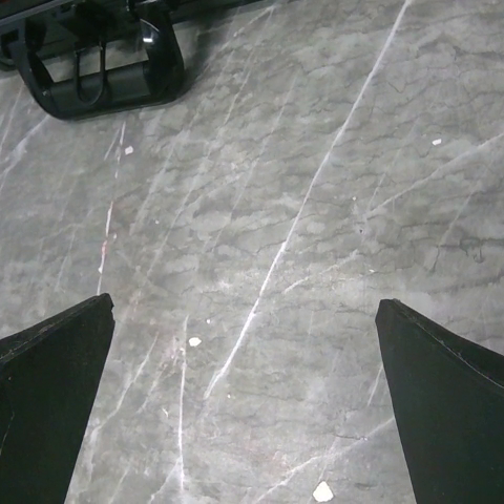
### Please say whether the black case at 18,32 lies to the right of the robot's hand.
no

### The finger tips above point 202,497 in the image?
yes

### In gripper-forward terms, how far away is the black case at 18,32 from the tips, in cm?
24.1 centimetres

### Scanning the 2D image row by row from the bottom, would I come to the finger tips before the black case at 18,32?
yes

